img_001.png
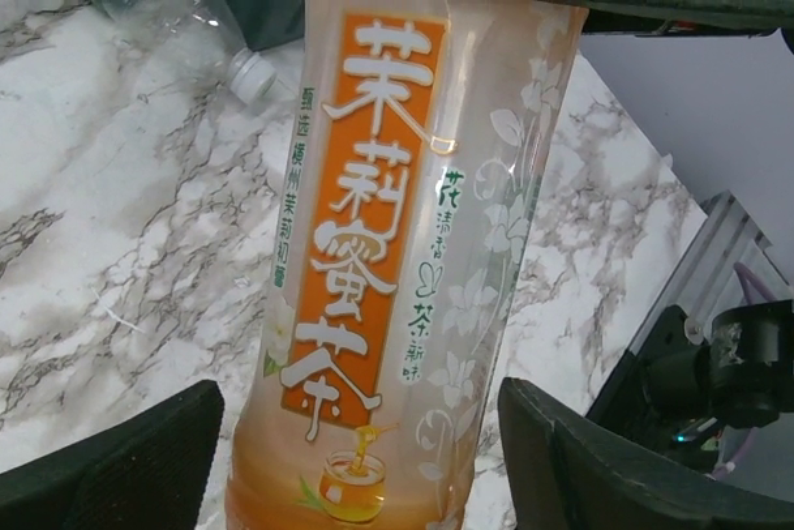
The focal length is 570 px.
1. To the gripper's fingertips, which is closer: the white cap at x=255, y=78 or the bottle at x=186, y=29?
white cap
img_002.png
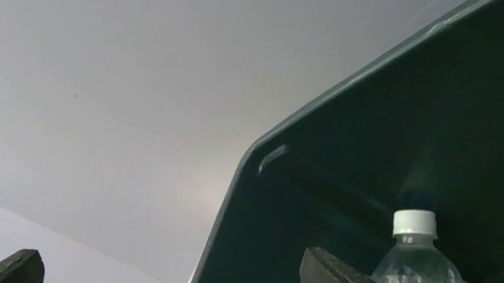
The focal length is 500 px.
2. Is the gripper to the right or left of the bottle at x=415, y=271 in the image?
left
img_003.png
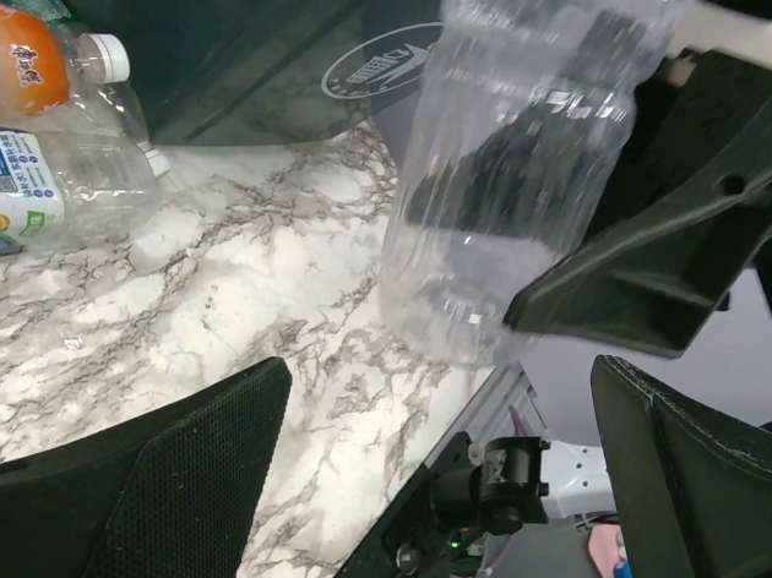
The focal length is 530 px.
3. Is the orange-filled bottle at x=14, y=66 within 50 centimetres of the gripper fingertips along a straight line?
yes
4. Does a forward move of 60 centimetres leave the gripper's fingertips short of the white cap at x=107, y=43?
no
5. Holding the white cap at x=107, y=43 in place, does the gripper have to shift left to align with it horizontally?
yes
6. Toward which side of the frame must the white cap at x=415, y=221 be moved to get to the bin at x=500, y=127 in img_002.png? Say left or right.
right
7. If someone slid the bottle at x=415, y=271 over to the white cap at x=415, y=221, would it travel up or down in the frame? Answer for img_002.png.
up
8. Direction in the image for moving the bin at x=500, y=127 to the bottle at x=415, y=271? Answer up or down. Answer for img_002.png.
down
